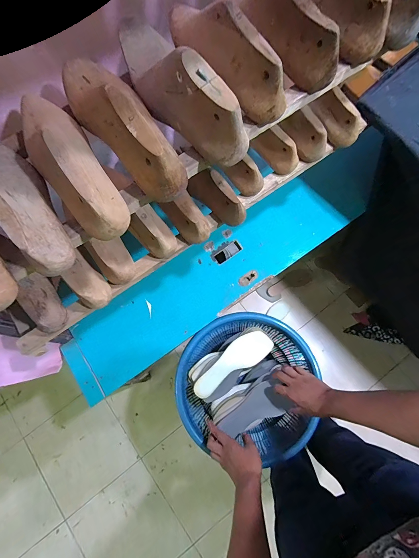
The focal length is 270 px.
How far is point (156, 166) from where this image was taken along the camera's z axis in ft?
0.949

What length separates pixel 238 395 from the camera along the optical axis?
2.430 ft

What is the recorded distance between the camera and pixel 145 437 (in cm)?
120.8

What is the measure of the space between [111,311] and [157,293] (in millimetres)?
137

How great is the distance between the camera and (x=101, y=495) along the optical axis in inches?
45.79

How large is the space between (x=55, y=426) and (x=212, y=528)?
0.804m

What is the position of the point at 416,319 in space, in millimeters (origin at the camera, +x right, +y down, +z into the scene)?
(773, 152, 999)

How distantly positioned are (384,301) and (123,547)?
1491mm

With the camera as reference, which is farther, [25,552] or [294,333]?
[25,552]

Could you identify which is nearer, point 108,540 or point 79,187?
point 79,187

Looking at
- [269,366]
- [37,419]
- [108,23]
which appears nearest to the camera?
[108,23]

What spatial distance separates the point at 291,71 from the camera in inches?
14.52

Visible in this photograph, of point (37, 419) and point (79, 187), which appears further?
point (37, 419)

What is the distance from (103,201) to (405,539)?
496mm

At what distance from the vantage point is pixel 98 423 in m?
1.215

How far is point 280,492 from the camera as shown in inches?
27.11

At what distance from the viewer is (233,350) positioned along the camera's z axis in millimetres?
740

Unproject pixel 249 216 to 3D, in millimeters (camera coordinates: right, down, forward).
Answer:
(118, -185, 795)

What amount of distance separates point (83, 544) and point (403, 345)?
162.7cm

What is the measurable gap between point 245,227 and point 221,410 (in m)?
0.516

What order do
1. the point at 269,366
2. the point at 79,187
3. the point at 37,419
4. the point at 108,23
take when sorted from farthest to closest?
the point at 37,419 → the point at 269,366 → the point at 108,23 → the point at 79,187

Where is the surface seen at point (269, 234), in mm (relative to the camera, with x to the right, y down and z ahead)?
(178, -134, 801)

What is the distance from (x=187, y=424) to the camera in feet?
2.292
